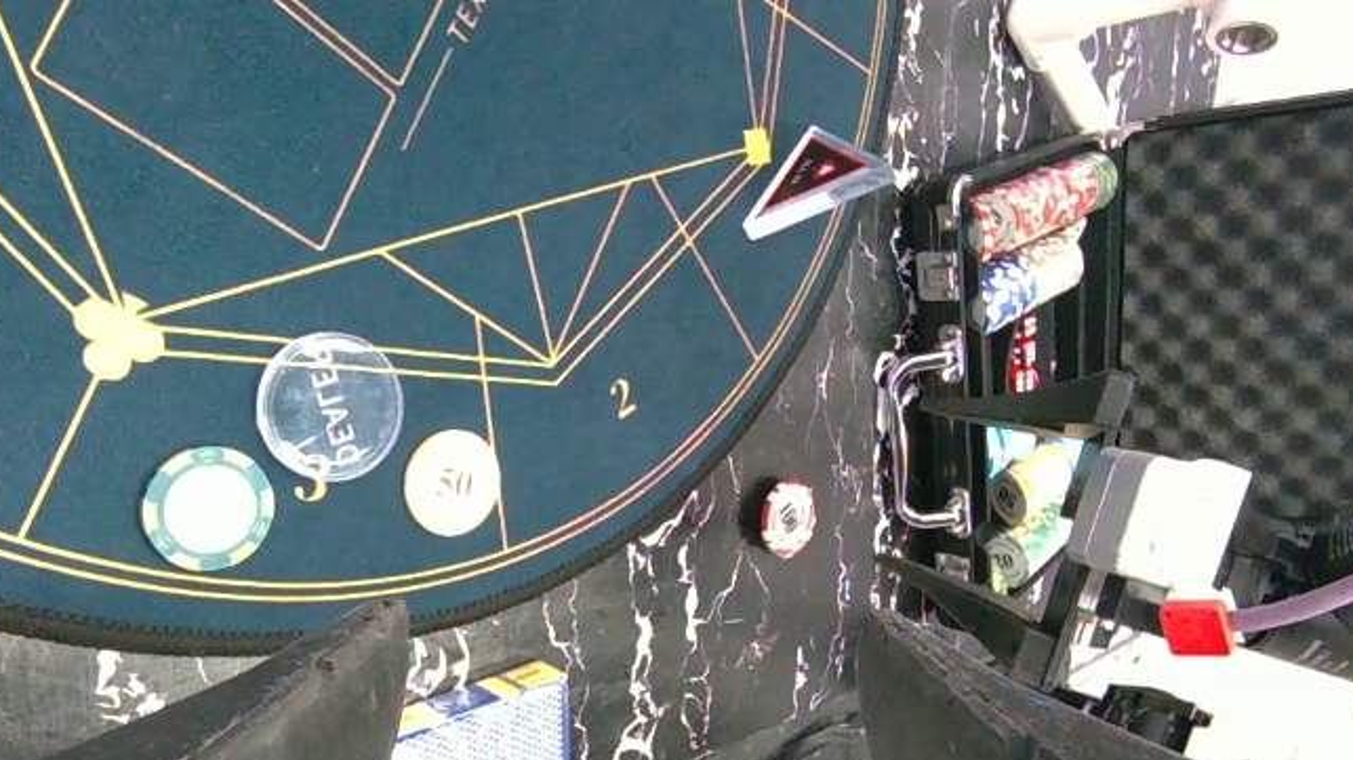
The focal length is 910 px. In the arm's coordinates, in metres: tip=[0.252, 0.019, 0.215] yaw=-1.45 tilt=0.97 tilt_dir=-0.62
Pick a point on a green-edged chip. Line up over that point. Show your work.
Green-edged chip: at (209, 493)
Going straight down, the gripper lands at: (207, 473)
Error right in the picture ~ 0.000 m
Error up in the picture ~ -0.007 m
Picture right, in the arm's axes = (cos(yaw), sin(yaw)) = (cos(-1.45), sin(-1.45)) = (0.121, -0.993)
Picture up, in the arm's axes = (-sin(yaw), cos(yaw)) = (0.993, 0.121)
Move = error right * picture right + error up * picture up = 0.000 * (0.121, -0.993) + (-0.007) * (0.993, 0.121) = (-0.007, -0.001) m
New position = tip + move = (0.252, 0.019) + (-0.007, -0.001) = (0.245, 0.018) m
Length of the move = sqrt((-0.007)**2 + (-0.001)**2) = 0.007 m
Lined up before the move (within 0.02 m)? 0.007 < 0.02, so yes
